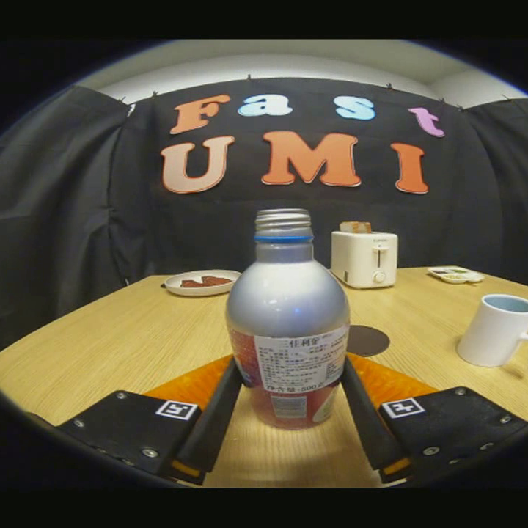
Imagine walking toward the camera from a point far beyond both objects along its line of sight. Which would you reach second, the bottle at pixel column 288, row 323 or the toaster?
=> the bottle
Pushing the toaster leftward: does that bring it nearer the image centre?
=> yes
